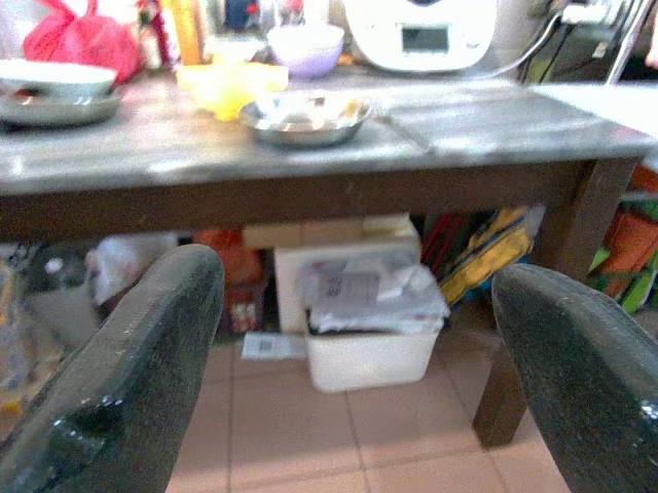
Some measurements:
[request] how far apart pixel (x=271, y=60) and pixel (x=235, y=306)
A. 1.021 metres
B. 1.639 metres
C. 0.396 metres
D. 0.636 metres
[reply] D
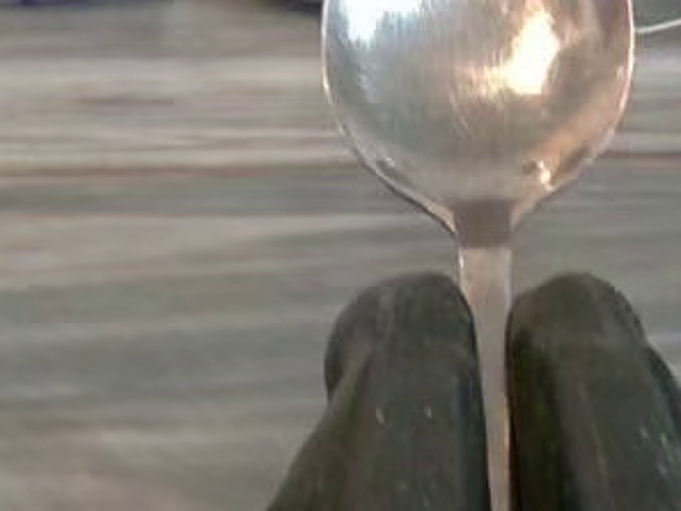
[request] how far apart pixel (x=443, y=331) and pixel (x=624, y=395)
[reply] 0.020 metres.
